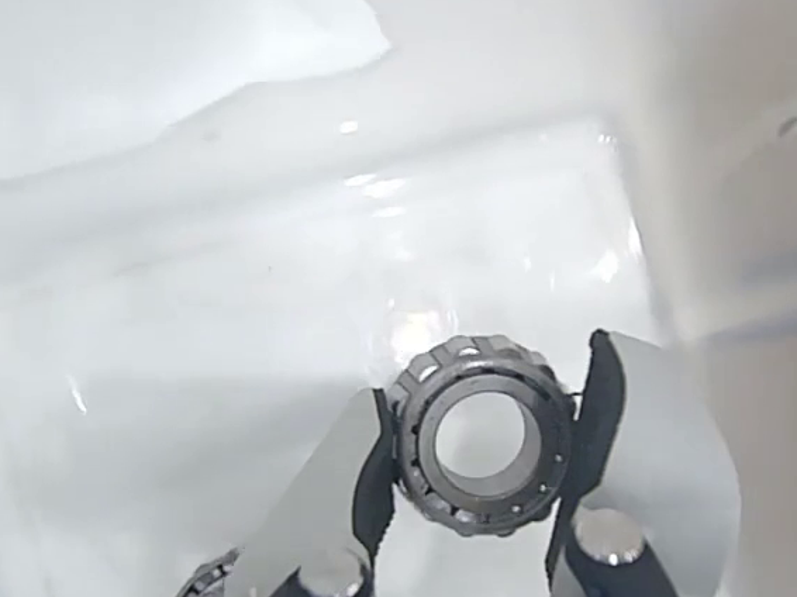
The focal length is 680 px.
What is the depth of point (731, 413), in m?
0.161
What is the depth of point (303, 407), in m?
0.159
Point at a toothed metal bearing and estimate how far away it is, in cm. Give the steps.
Position in the image: (454, 371)
Edge pixels: (478, 337), (487, 534)
Size in the image = √((487 − 478)² + (534 − 337)²) = 197 px
True size ≈ 3.6 cm
Distance from the camera = focal length × true size ÷ size in the image = 680 × 3.6 ÷ 197 = 12.4 cm
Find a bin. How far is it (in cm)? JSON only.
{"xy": [735, 65], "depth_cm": 12.4}
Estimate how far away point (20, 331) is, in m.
0.152
